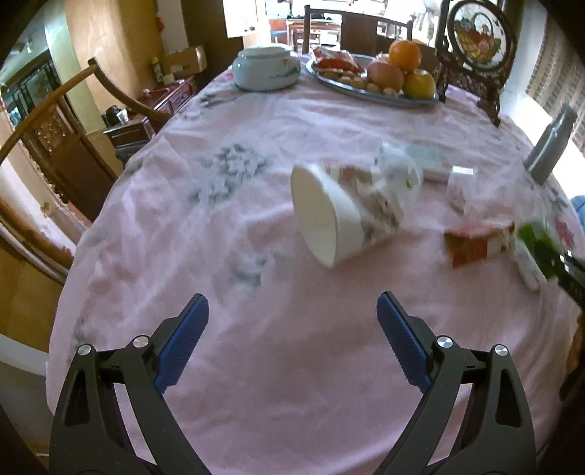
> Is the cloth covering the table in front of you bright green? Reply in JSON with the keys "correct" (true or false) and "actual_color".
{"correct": false, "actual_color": "pale pinkish-purple"}
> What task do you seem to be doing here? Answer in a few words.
Handling items on a table.
> how far away is the pink-clothed worktop at pixel 255,383 from the camera in this shot
[centimeters]
13.2cm
> Which one's nearer, the paper cup at pixel 339,216 or the fruit tray at pixel 372,91?
the paper cup
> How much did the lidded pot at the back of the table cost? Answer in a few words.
Can't tell from the photo.
